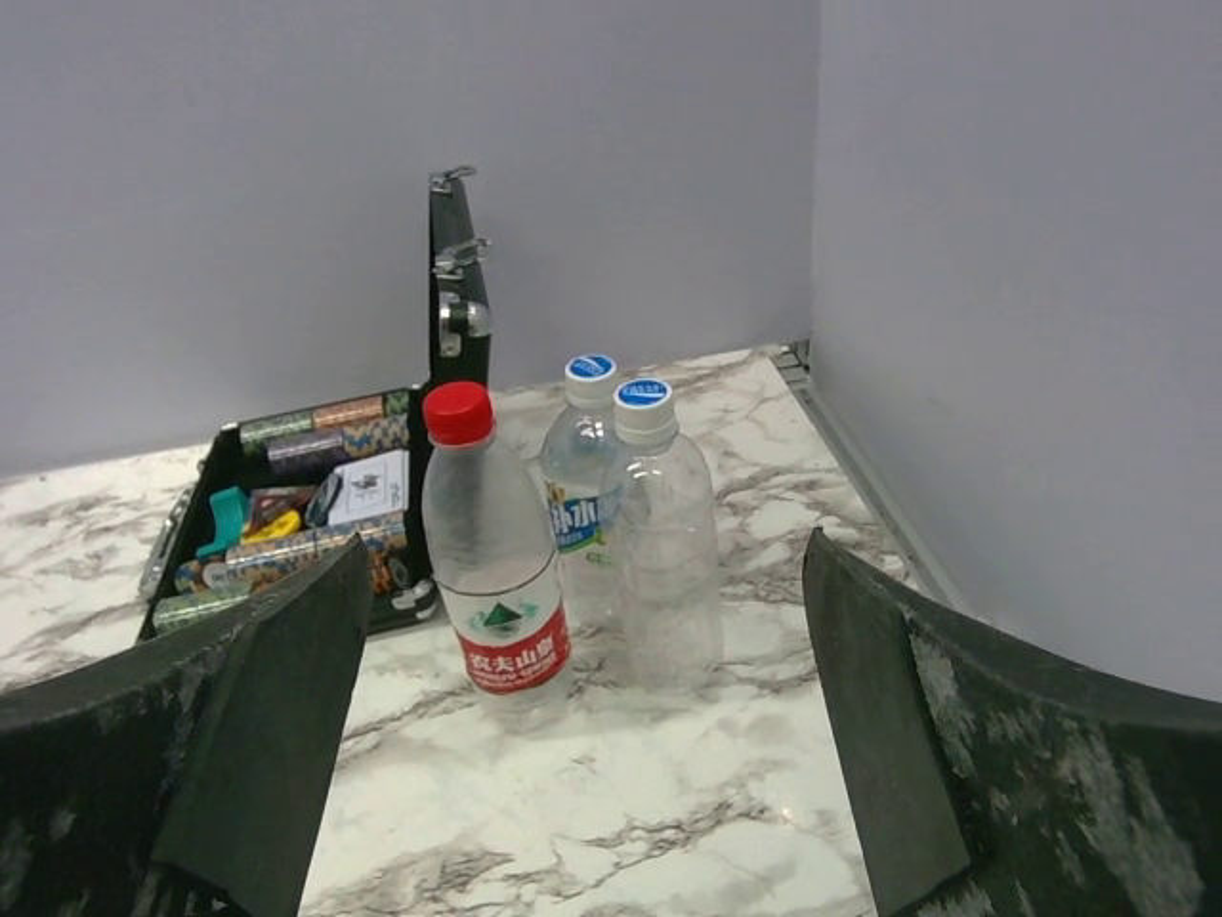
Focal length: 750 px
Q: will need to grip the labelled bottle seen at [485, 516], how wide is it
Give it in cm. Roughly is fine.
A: About 6 cm.
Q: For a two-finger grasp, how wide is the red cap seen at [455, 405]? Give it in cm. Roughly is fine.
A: About 3 cm.
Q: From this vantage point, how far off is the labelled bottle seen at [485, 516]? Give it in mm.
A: About 368 mm.
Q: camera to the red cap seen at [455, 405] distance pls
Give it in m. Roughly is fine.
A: About 0.34 m.
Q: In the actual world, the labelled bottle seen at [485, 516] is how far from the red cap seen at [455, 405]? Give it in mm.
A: About 59 mm.
